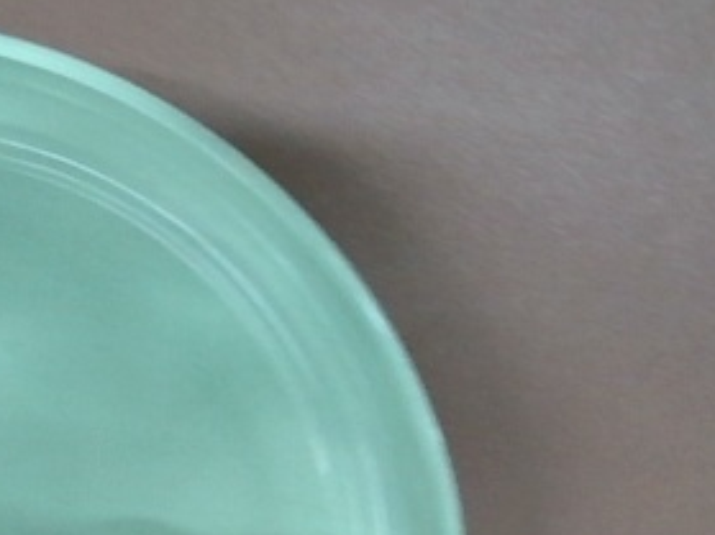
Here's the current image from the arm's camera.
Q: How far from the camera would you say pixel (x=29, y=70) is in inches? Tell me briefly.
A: Pixel (x=29, y=70) lies at roughly 6.0 inches from the camera.
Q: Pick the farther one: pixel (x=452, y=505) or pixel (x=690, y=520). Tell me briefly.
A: For pixel (x=452, y=505) versus pixel (x=690, y=520), the deeper object is pixel (x=690, y=520).
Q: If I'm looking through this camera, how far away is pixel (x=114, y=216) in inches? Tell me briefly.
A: The camera is separated from pixel (x=114, y=216) by 6.8 inches.
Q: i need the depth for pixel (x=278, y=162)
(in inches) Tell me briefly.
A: Measured from the camera, pixel (x=278, y=162) is 7.1 inches away.
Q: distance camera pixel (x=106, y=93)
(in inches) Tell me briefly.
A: From the viewpoint of this photo, pixel (x=106, y=93) is 6.0 inches away.
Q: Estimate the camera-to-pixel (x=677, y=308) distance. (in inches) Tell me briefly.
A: In this image, the depth of pixel (x=677, y=308) is roughly 7.4 inches.
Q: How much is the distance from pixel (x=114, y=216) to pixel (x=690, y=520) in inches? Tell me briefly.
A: Pixel (x=690, y=520) lies at a distance from pixel (x=114, y=216) of about 4.8 inches.
